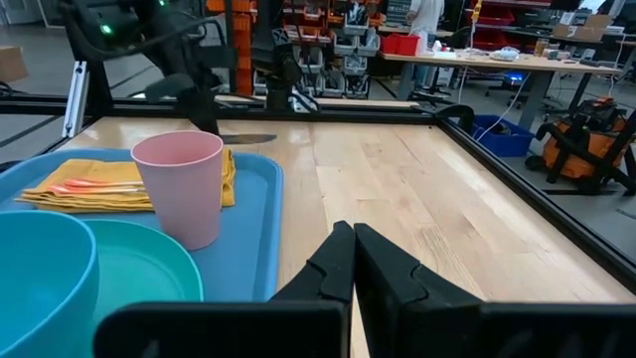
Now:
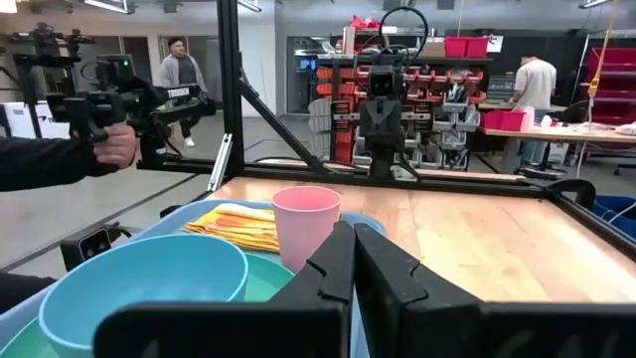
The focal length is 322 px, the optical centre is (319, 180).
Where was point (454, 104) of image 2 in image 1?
[355, 27]
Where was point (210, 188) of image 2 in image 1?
[66, 134]
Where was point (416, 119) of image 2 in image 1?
[318, 42]
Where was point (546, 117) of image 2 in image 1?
[436, 42]
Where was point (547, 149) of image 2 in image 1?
[436, 73]
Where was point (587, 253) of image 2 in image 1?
[466, 175]
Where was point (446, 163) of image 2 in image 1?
[349, 89]
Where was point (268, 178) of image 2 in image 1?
[146, 117]
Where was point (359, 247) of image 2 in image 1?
on the gripper
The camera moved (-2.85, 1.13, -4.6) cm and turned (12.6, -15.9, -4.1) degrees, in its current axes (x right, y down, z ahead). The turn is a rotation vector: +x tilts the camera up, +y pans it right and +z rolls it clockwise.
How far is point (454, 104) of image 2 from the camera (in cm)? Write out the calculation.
Match in image 1: (355, 27)
Lens distortion: small
Without the rotation = (355, 27) rotated by (-12.6, 15.9, 4.1) degrees = (453, 105)
Disparity in x = 453 - 454 = -1 px, too small to triangulate
Depth by eye ~ 207.2 cm
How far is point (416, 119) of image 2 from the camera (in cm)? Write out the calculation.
Match in image 1: (318, 42)
Lens distortion: small
Without the rotation = (318, 42) rotated by (-12.6, 15.9, 4.1) degrees = (414, 120)
Disparity in x = 414 - 416 = -2 px, too small to triangulate
Depth by eye ~ 217.8 cm
